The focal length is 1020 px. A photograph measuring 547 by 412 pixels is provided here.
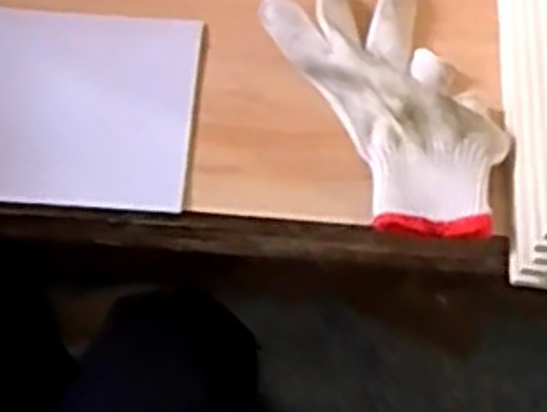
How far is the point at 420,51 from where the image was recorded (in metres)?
0.623

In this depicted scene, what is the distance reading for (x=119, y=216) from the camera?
581 millimetres

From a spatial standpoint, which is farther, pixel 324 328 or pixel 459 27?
pixel 324 328

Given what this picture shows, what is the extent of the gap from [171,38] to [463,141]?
0.620 ft

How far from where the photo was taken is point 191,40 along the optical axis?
0.627m

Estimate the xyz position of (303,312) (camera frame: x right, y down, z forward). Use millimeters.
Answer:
(40, 141, 1364)

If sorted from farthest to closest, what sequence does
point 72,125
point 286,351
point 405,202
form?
1. point 286,351
2. point 72,125
3. point 405,202

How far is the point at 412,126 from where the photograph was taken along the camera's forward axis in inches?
22.63

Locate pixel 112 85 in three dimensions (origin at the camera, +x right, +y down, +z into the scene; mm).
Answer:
(-99, -74, 623)

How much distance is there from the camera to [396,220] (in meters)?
0.564

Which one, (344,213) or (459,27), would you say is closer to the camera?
(344,213)

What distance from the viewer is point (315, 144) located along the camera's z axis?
59.7 centimetres

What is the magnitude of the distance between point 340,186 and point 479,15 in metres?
0.167

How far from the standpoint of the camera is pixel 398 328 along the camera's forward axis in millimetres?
1364

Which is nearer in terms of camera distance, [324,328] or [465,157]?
[465,157]

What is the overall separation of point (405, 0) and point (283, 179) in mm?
151

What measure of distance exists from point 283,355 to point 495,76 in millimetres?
797

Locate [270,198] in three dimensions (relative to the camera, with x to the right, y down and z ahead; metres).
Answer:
(-0.001, -0.004, 0.578)

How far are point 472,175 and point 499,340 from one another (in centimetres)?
81.4

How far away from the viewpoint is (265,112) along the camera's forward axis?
2.000 ft

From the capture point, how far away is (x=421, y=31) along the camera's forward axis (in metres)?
0.637

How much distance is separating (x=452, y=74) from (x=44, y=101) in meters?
0.254

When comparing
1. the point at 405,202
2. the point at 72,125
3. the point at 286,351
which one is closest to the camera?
the point at 405,202
